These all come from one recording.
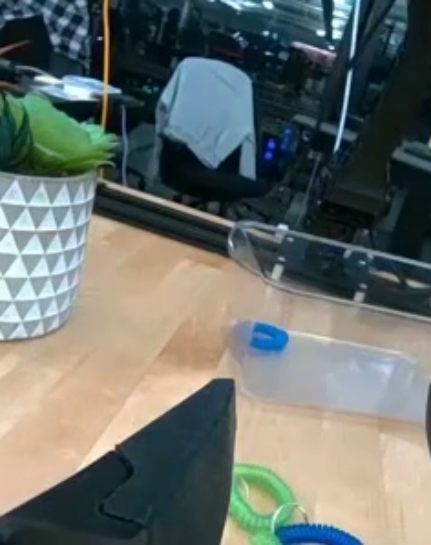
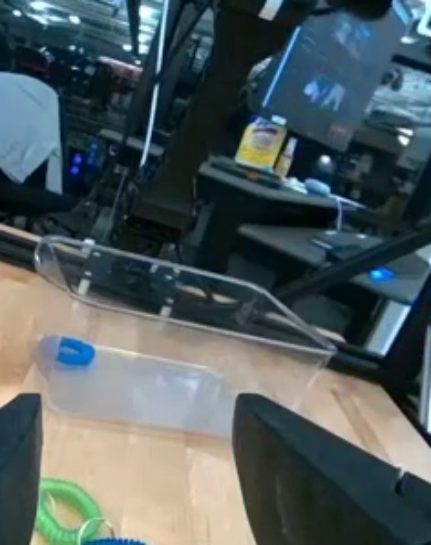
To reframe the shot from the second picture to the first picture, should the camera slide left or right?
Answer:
left
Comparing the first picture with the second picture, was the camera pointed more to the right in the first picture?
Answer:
no
